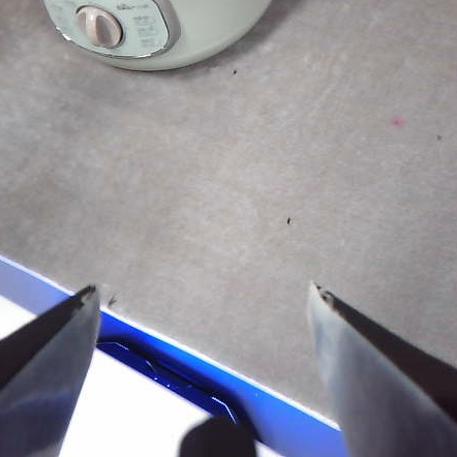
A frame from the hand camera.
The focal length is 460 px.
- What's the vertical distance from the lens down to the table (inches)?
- The camera is 15 in above the table.
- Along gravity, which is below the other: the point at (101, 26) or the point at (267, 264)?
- The one that's lower is the point at (267, 264).
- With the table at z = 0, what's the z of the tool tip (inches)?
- To bring its tips level with the table, the hand must descend 10 in.
